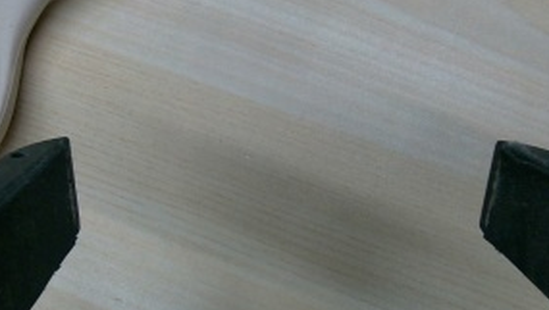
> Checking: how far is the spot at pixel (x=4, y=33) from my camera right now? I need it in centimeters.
Approximately 14.1 cm
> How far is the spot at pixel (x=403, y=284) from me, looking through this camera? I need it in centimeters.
Approximately 13.5 cm
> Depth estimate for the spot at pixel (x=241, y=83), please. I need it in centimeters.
Approximately 14.2 cm
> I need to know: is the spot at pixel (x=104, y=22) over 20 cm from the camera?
No
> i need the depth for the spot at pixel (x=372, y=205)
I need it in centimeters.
Approximately 13.8 cm
